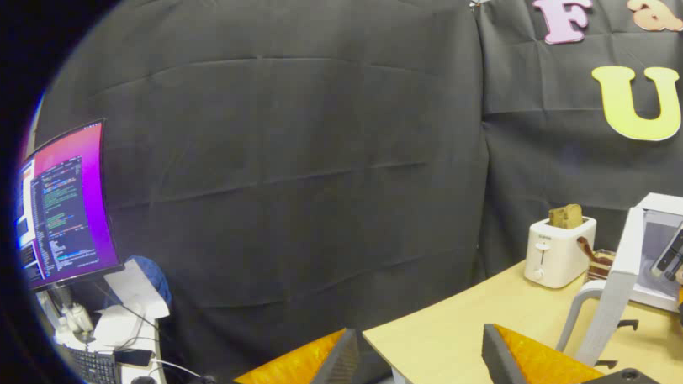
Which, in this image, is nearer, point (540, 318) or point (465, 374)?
point (465, 374)

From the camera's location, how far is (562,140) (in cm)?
73.7

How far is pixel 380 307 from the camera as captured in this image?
861mm

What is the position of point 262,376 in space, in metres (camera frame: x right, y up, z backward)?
(-0.043, -0.086, -0.087)

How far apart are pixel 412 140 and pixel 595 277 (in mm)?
744

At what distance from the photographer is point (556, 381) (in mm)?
50

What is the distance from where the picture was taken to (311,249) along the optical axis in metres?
0.78

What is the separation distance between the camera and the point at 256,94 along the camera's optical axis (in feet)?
2.34

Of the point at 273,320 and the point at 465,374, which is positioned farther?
the point at 273,320

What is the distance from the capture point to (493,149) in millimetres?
994

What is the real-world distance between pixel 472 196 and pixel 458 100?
1.485ft

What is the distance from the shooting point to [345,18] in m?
0.77

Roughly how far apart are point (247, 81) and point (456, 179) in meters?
0.83

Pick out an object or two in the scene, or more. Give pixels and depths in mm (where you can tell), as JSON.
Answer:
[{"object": "toaster", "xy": [558, 252], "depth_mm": 468}, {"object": "monitor", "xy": [60, 204]}, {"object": "table", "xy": [460, 343], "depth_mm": 391}]

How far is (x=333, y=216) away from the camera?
80.3 cm

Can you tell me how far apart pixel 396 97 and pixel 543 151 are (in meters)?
0.62

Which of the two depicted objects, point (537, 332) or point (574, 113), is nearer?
point (537, 332)

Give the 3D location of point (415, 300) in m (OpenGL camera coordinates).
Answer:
(0.260, -0.468, -0.907)
